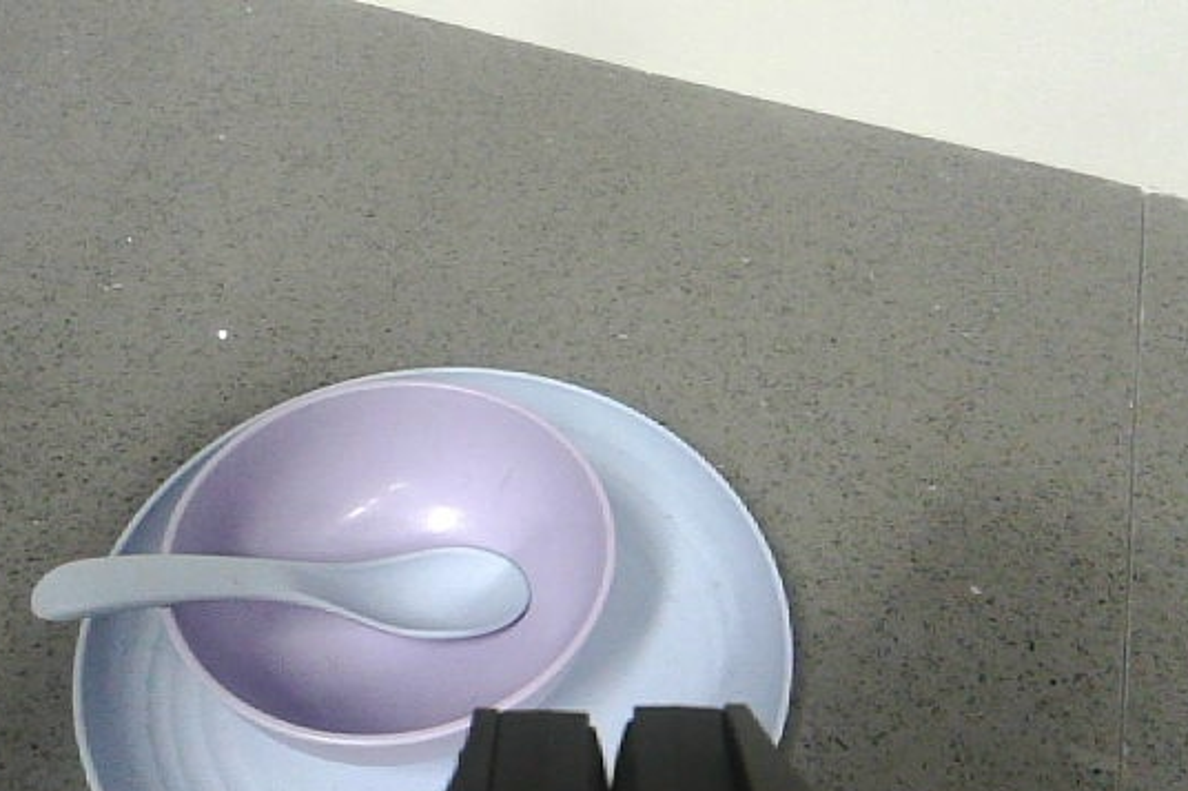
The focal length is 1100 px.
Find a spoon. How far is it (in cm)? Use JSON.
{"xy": [444, 592], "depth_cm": 37.4}
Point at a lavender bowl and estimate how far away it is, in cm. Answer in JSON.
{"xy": [355, 470], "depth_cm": 38.0}
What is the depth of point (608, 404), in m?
0.413
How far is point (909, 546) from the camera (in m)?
0.418
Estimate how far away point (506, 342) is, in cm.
47.4
